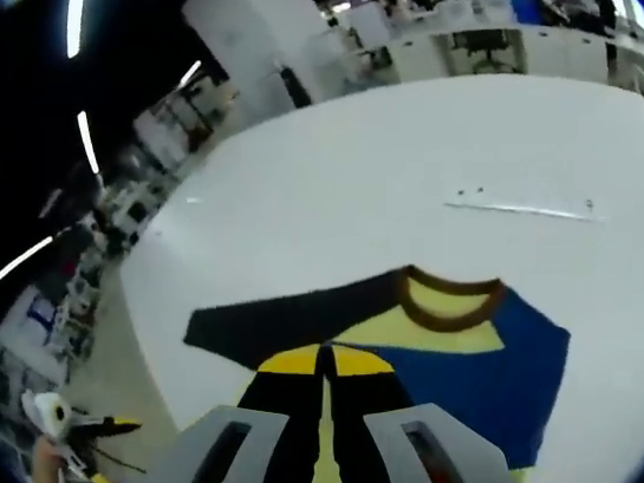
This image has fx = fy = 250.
camera to pixel <180, 423> distance pls
around 33.1 cm

camera to pixel <157, 164> distance pls
around 446.6 cm

camera to pixel <349, 139> distance pls
around 65.3 cm

camera to pixel <425, 216> distance pls
around 36.7 cm

